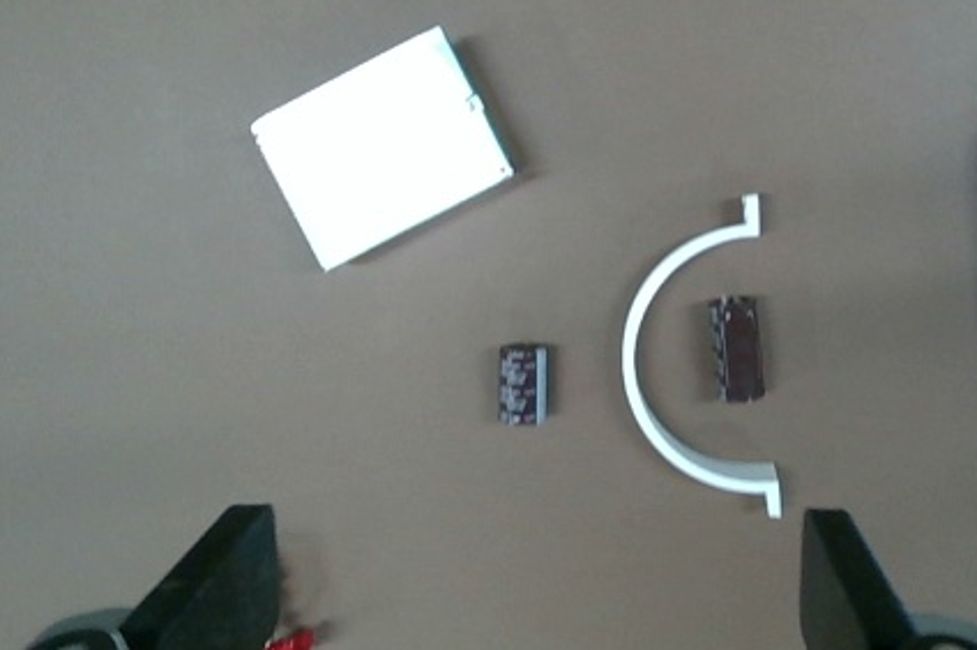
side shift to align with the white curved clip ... 3.8 inches to the right
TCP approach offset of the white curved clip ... 15.0 inches
